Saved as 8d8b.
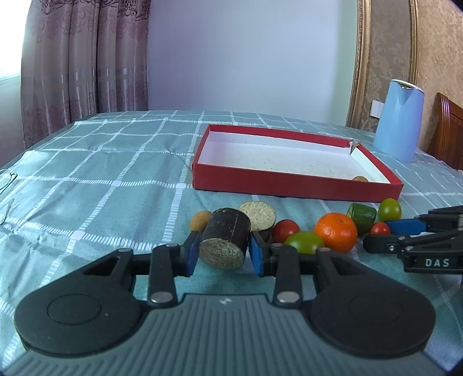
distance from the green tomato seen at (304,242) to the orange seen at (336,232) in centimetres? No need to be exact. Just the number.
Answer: 4
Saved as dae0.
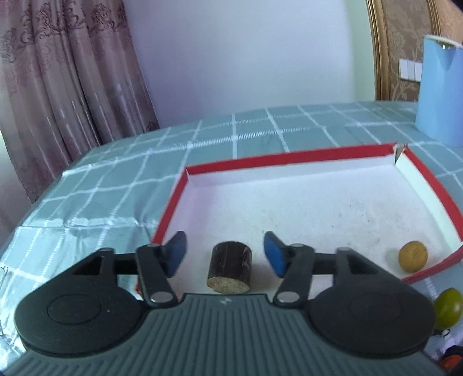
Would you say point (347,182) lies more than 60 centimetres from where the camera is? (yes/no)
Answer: No
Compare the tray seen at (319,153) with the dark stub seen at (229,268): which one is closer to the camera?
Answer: dark stub
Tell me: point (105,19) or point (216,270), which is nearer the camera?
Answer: point (216,270)
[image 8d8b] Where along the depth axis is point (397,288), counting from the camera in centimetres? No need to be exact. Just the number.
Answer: 5
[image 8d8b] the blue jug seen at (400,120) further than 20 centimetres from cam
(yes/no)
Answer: Yes
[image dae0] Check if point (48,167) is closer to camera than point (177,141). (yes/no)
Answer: No
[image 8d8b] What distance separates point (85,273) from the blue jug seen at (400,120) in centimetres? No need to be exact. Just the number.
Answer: 70
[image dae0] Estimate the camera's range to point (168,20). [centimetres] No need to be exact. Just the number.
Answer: 86
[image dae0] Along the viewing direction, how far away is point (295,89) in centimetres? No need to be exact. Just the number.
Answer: 94
